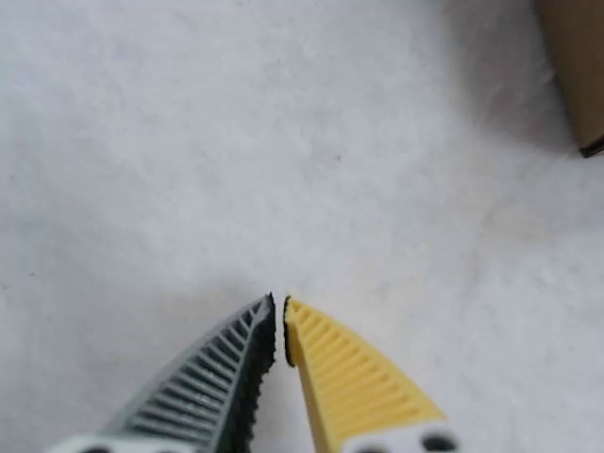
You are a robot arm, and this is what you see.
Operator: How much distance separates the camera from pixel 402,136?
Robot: 16.5 cm
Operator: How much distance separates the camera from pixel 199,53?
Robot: 17.5 cm
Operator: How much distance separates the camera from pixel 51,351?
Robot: 16.2 cm
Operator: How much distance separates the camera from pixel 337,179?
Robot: 16.4 cm
